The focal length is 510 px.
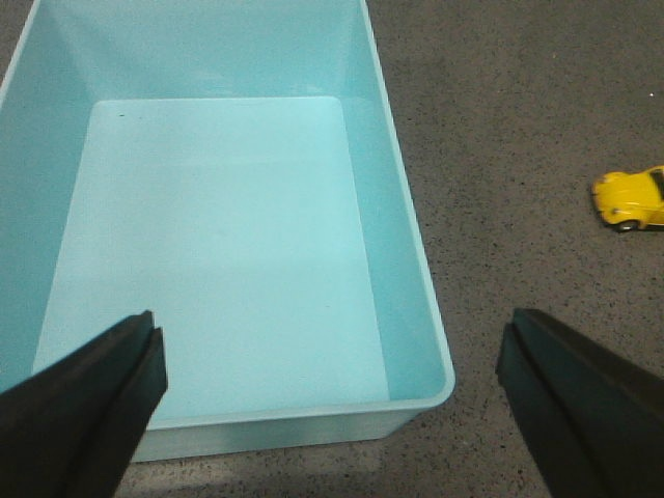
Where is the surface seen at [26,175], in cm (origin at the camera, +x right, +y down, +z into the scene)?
(-19.2, -3.2, 32.2)

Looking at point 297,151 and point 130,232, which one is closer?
point 130,232

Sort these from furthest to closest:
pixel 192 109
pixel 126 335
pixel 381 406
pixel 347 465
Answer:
pixel 192 109 > pixel 347 465 > pixel 381 406 > pixel 126 335

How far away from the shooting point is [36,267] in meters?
0.328

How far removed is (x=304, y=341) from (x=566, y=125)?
1.048 ft

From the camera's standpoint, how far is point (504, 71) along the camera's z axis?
0.509 meters

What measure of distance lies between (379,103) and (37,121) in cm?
22.7

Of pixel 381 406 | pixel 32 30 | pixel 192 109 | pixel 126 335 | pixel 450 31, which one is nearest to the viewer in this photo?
pixel 126 335

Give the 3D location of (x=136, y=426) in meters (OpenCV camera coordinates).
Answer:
(-0.036, 0.037, 0.094)

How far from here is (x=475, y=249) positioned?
388 mm

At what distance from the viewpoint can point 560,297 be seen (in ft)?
1.209

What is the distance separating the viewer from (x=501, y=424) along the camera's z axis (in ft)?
1.032

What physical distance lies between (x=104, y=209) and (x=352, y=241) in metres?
0.187

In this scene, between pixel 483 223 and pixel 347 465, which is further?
pixel 483 223

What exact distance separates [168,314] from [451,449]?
0.197m

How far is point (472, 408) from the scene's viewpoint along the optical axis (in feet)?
1.048

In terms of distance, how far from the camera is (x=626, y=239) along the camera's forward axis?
1.318ft

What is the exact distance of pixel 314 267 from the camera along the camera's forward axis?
36.7 cm

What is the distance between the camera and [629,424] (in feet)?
0.225

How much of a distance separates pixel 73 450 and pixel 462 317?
31.0 cm

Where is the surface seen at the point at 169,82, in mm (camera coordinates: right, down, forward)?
(-139, -122, 436)

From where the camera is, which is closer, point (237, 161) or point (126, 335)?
point (126, 335)

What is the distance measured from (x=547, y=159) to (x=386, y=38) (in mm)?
206
